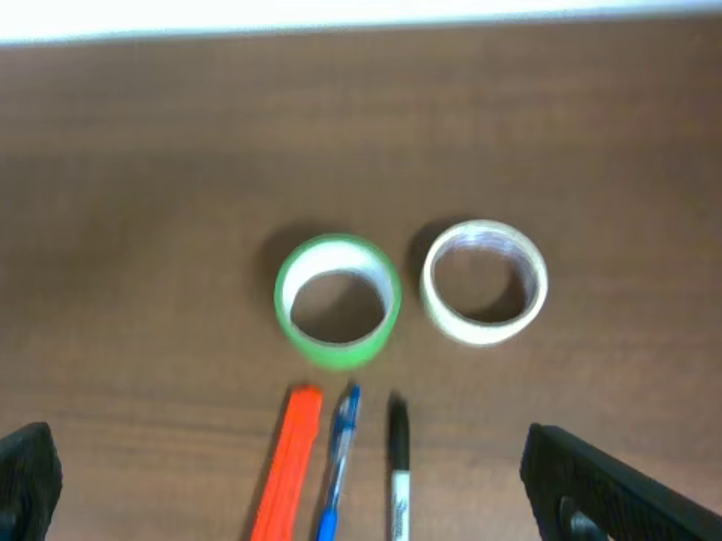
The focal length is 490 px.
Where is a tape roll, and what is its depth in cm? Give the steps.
Position in the image: (337, 253)
Edge pixels: (294, 343), (384, 254)
Apparent span = √((384 − 294)² + (343 − 254)²) = 127 px
Real span ≈ 9.1 cm
Distance from the camera = focal length × real span / apparent span = 490 × 9.1 / 127 = 35.1 cm
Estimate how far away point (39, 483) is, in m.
0.088
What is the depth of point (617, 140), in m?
0.431
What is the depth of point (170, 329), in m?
0.404
